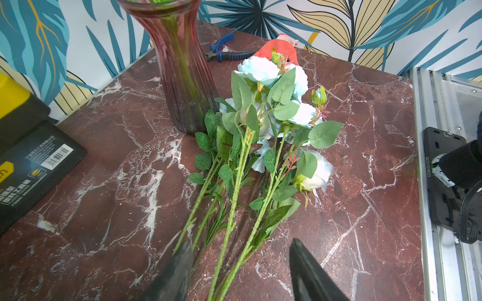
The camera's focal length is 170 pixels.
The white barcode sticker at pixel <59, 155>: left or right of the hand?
left
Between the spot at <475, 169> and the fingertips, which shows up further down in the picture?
the fingertips
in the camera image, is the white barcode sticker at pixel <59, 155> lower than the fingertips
no
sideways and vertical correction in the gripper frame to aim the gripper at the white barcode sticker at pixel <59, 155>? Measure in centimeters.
left by 30.6, then down by 4.7
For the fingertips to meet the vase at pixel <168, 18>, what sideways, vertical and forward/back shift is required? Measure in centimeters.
left by 7.8, then up by 12.5, then forward by 16.1
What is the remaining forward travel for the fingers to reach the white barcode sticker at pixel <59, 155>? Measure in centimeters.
18.8
